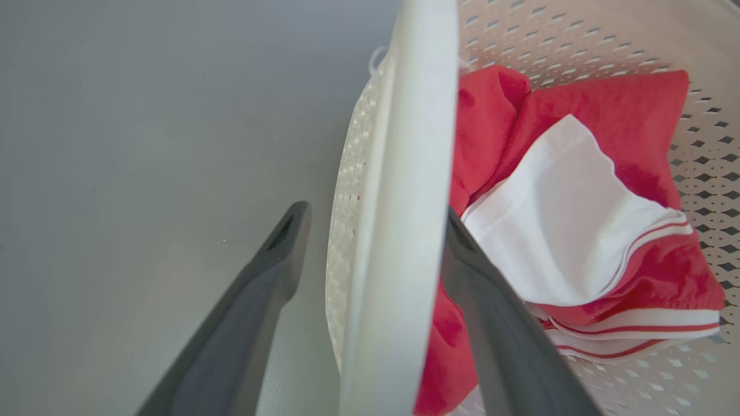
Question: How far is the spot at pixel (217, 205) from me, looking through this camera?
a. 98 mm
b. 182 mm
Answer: b

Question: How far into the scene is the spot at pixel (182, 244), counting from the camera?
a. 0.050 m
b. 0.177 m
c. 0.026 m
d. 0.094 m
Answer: b

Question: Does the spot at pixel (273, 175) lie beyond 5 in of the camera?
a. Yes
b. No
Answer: a

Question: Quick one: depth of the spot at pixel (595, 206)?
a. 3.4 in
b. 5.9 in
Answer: b

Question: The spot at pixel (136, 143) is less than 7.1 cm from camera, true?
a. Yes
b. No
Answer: b

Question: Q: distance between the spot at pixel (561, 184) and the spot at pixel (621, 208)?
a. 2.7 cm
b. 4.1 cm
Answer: a

